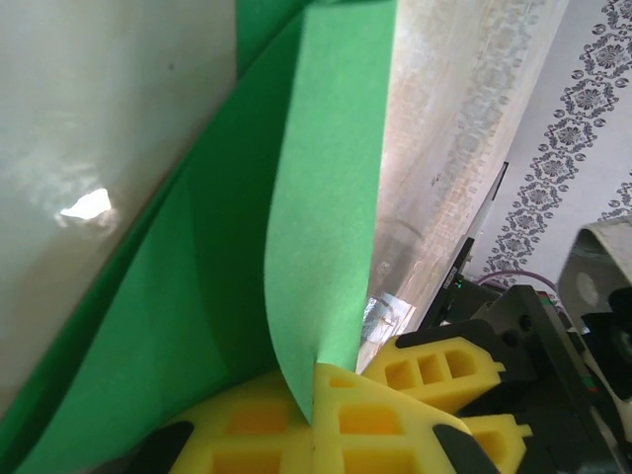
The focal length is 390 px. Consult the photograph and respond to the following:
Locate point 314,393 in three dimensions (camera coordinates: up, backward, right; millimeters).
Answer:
(-30, -75, 1)

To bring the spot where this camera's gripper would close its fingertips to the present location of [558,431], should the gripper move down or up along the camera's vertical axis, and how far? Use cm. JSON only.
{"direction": "down", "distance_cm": 2.5}

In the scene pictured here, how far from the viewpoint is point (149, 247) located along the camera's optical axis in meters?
0.049

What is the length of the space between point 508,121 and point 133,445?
0.419 m

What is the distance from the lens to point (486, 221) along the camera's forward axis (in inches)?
30.76

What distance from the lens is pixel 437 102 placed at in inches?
5.14

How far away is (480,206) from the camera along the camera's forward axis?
53.1cm

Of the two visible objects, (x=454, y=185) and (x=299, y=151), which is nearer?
(x=299, y=151)

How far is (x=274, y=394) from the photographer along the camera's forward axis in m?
0.075

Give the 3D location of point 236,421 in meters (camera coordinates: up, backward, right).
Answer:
(-0.032, -0.068, -0.013)

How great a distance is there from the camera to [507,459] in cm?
11.2

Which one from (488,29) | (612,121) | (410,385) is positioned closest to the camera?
(410,385)

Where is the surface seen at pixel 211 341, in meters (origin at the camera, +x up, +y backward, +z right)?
(-0.017, -0.067, -0.017)

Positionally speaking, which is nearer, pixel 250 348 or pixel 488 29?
pixel 250 348

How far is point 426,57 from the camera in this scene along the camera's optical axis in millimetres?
103

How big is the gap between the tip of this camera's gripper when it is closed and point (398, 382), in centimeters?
5.4

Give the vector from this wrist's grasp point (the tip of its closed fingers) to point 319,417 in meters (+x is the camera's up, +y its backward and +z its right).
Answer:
(0.004, 0.027, 0.001)

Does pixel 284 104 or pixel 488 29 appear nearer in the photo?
pixel 284 104

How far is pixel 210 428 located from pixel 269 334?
2.1 cm

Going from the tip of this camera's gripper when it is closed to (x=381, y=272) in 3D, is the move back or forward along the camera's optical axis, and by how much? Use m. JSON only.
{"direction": "forward", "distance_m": 0.067}

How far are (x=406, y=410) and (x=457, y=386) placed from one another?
0.069m

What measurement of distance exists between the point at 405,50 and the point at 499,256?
819 mm

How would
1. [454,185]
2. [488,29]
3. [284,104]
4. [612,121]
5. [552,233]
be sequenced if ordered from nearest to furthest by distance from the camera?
1. [284,104]
2. [488,29]
3. [454,185]
4. [612,121]
5. [552,233]

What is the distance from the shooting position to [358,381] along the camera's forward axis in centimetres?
8.0

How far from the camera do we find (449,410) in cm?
13.0

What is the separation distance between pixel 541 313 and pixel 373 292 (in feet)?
0.205
